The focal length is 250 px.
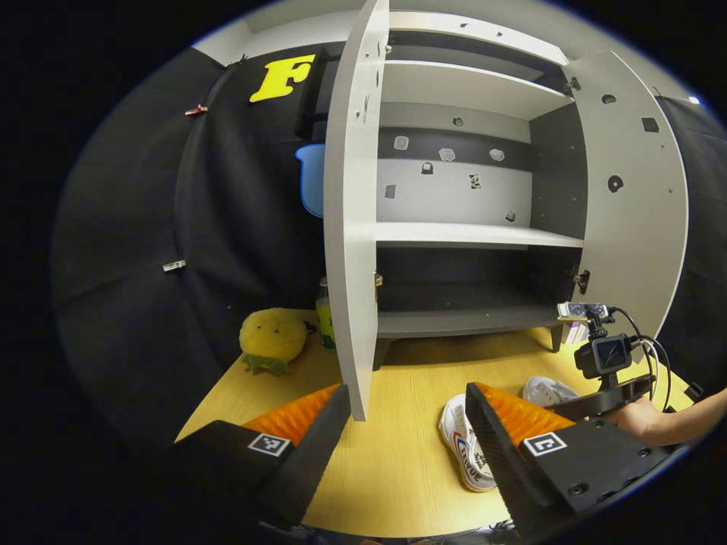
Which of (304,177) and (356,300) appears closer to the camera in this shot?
(356,300)

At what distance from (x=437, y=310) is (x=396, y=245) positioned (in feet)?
0.85

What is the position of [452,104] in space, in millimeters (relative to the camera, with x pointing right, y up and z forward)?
(228, 567, 509)

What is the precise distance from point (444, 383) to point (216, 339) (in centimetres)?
90.7

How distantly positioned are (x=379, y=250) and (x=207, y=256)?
0.67m

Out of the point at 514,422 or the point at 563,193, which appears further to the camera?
the point at 563,193

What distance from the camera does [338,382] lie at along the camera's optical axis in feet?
1.47

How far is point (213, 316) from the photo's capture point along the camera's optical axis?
0.84 m

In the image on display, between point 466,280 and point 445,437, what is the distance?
1.692 feet

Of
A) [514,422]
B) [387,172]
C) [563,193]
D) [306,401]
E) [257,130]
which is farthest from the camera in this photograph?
[257,130]

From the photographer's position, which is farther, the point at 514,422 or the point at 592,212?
the point at 592,212

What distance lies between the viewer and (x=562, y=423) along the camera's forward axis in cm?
5.9

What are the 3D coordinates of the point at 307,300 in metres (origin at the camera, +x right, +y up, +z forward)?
(-0.210, -0.115, 0.882)

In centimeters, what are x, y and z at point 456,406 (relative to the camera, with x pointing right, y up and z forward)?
(14.2, -25.2, 32.0)

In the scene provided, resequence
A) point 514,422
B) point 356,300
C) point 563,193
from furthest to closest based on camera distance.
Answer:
point 563,193, point 356,300, point 514,422

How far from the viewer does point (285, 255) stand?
83.1 cm

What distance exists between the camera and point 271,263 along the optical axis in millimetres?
838

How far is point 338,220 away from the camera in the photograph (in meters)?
0.17

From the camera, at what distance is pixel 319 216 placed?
2.596ft

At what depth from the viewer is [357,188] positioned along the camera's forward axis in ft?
0.70

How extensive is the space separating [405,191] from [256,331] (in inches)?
21.67

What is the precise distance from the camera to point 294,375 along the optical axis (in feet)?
1.54

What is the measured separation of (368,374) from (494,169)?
682mm
